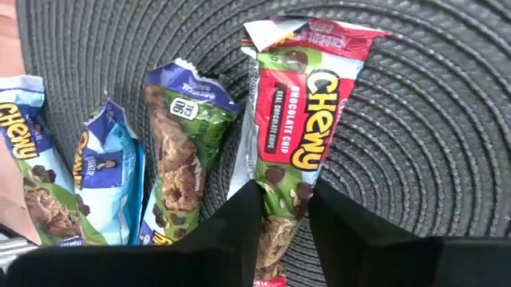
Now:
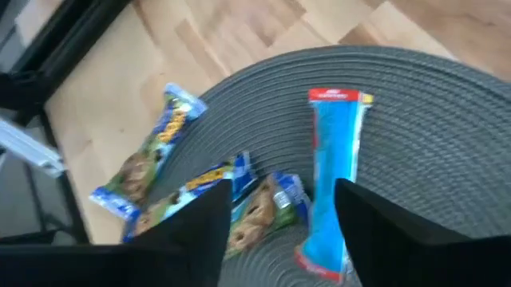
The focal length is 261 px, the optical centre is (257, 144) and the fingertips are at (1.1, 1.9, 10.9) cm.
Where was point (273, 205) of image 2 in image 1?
[177, 124]
